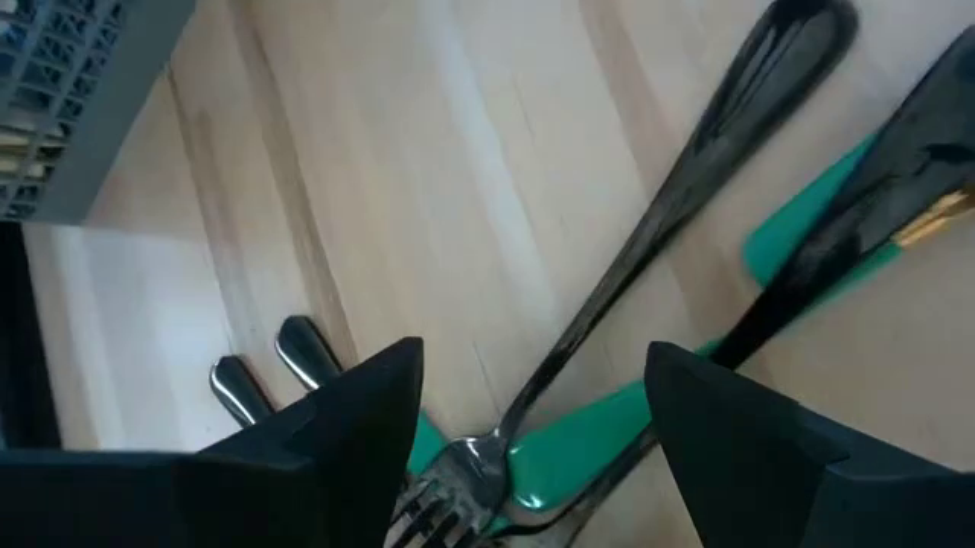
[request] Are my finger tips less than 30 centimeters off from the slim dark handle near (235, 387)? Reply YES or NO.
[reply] YES
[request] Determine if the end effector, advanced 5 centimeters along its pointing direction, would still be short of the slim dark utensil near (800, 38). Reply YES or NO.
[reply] NO
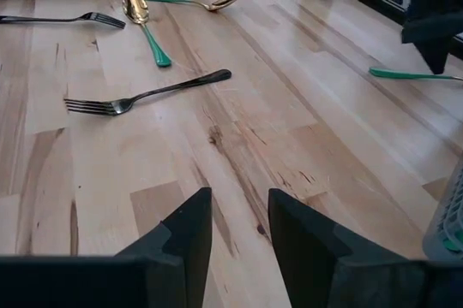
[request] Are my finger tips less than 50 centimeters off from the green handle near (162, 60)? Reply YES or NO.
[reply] YES
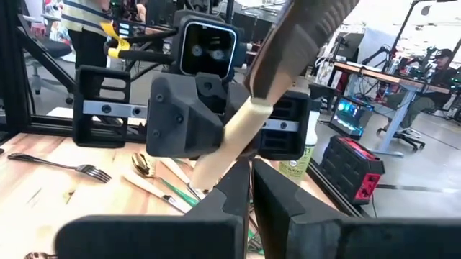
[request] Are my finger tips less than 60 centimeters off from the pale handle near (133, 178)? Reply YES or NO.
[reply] YES
